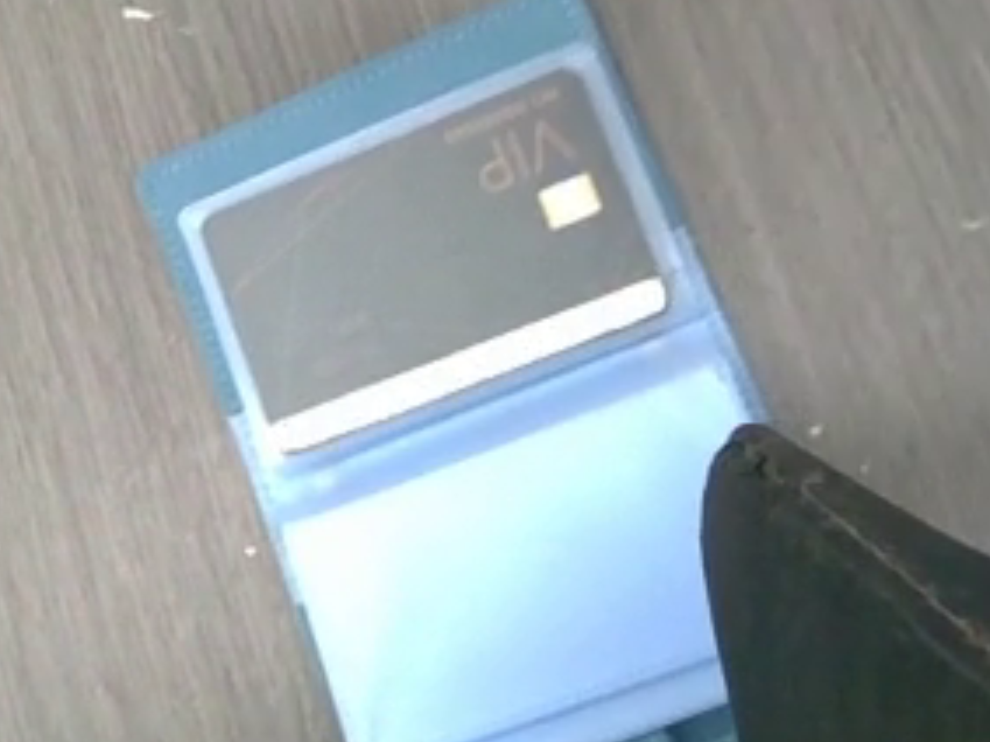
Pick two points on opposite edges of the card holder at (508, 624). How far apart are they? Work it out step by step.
Physical size ≈ 10.2 cm
Opposite edges: (267, 530), (739, 353)
Size in the image = sqrt((739 - 267)^2 + (530 - 353)^2) = 504 px
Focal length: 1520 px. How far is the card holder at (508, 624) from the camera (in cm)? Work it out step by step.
Distance = focal length * physical size / size in the image = 1520 * 10.2 / 504 = 30.8 cm
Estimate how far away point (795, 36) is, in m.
0.312
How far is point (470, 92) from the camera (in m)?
0.313
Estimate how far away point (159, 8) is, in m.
0.344
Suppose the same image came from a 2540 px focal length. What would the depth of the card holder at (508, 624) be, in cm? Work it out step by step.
Distance = focal length * physical size / size in the image = 2540 * 10.2 / 504 = 51.4 cm
